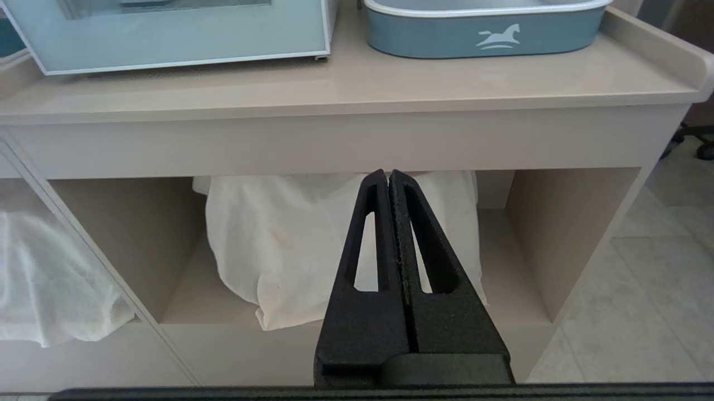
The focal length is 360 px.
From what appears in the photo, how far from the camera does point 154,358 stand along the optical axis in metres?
0.86

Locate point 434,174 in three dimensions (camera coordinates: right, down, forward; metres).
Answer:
(0.125, -0.042, 0.596)

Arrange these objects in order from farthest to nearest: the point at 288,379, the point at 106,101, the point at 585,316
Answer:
the point at 585,316 > the point at 288,379 > the point at 106,101

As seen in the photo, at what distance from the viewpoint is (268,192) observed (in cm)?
63.4

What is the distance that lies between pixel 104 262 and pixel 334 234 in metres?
0.40

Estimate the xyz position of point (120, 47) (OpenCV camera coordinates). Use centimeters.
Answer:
(-30.9, -19.9, 47.1)

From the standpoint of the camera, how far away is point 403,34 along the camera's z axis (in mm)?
481

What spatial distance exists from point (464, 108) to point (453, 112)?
0.01 m

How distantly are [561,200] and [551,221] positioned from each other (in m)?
0.06

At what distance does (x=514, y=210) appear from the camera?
89.2 centimetres

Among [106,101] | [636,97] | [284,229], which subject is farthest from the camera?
[284,229]

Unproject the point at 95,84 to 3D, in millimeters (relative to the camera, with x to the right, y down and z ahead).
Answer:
(-347, -152, 477)

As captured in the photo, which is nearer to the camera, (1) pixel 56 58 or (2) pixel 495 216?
(1) pixel 56 58

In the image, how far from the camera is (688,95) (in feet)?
1.27

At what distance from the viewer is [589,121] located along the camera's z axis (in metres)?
0.42

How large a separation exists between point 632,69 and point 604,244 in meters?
0.27

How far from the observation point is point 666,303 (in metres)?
1.15

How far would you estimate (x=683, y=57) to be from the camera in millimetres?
402

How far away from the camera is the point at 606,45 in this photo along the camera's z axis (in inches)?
19.43

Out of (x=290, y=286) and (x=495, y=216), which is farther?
(x=495, y=216)

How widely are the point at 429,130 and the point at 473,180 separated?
0.27 metres

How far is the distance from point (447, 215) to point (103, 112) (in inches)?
20.41

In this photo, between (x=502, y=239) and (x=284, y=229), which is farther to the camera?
(x=502, y=239)
